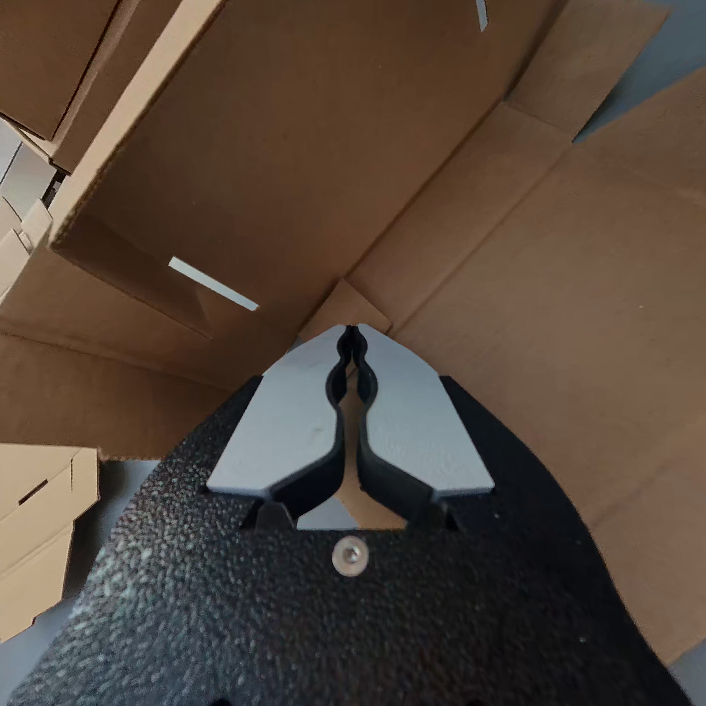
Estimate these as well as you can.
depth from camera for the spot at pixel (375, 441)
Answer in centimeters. The spot at pixel (375, 441) sits about 7.3 cm away.
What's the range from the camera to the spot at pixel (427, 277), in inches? Roughly 5.6 in from the viewpoint.
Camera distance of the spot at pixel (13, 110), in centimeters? Somewhere near 18.7 cm.
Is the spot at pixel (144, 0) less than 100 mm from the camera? Nope.
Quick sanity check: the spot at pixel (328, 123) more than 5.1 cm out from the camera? Yep.
